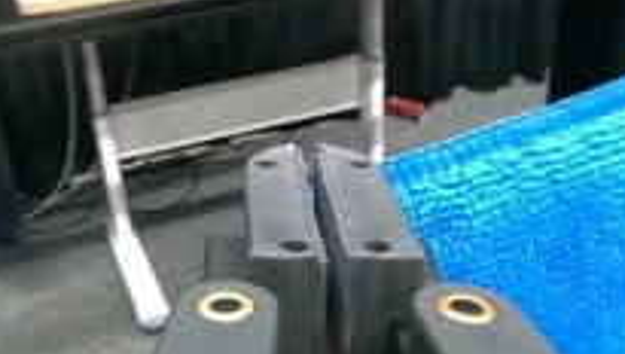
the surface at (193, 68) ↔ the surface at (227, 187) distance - 0.39 m
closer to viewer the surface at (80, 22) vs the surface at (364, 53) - the surface at (80, 22)
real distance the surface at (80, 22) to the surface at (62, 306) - 0.84 m
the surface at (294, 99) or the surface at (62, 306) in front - the surface at (62, 306)
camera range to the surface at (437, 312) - 0.07 m
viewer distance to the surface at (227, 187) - 1.97 m
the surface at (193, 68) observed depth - 2.02 m
